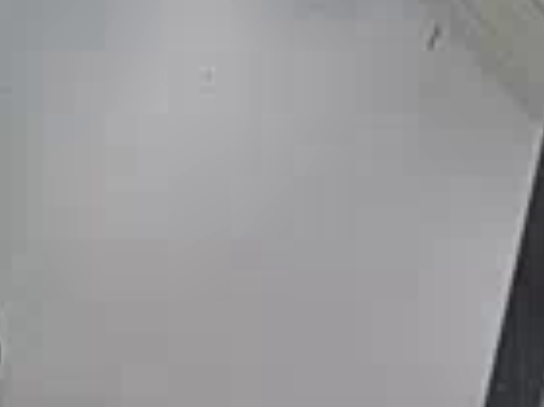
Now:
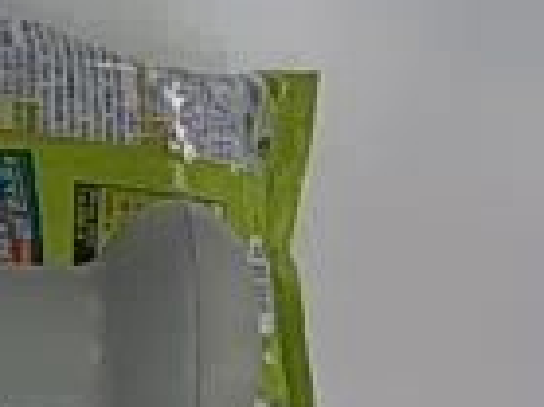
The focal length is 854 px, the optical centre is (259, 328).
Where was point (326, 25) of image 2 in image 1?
[170, 361]
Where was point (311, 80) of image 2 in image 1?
out of view
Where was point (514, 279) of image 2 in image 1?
out of view
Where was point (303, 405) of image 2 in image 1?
out of view
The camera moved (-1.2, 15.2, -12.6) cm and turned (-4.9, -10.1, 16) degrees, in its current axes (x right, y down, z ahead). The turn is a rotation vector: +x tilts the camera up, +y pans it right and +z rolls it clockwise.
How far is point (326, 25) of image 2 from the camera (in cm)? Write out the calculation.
Same point in image 1: (170, 361)
Lens distortion: small
Corrected for the turn = (170, 361) rotated by (4.9, 10.1, -16) degrees = (321, 291)
Parallax in y = 291 - 25 = 266 px
Pixels from centre = 291 - 328 = -37 px
Depth = (focal length * move down - pixels from centre * move ahead) / parallax = (854 * 15.2 - (-37) * (-12.6)) / 266 = (12980.8 - 466.2) / 266 = 12514.6 / 266 = 47.0 cm
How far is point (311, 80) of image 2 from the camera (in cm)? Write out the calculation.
Same point in image 1: out of view, so can't triangulate
Depth ~ 40.8 cm
